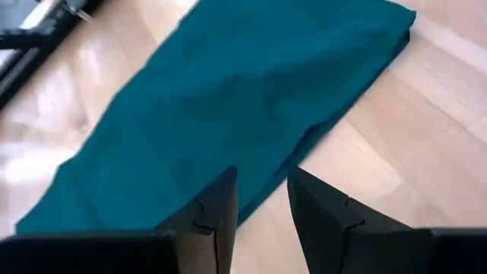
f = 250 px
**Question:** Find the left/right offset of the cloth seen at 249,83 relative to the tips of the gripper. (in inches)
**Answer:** left by 0.2

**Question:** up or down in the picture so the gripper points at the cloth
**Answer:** up

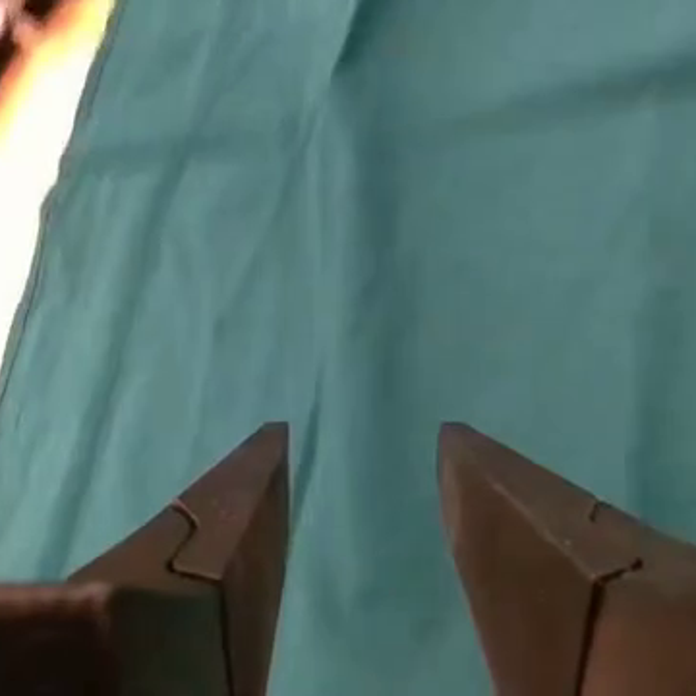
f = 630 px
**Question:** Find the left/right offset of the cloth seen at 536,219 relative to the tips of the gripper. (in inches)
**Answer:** right by 2.3

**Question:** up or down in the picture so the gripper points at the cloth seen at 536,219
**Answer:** up

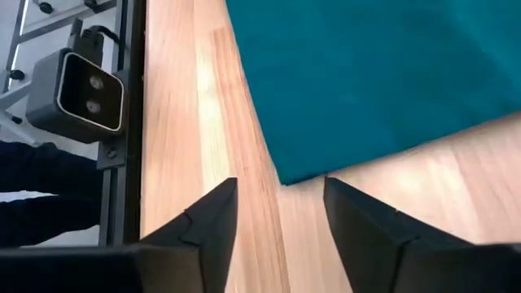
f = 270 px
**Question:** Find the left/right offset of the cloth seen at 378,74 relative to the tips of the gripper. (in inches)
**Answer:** right by 2.4

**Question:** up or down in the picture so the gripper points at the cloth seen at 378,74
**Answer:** up

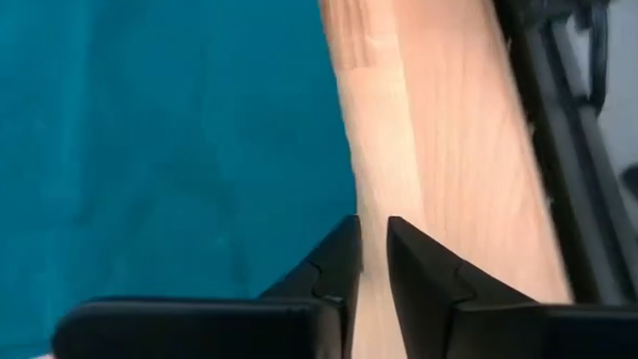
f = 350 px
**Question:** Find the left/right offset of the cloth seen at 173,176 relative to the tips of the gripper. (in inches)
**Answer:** left by 3.4

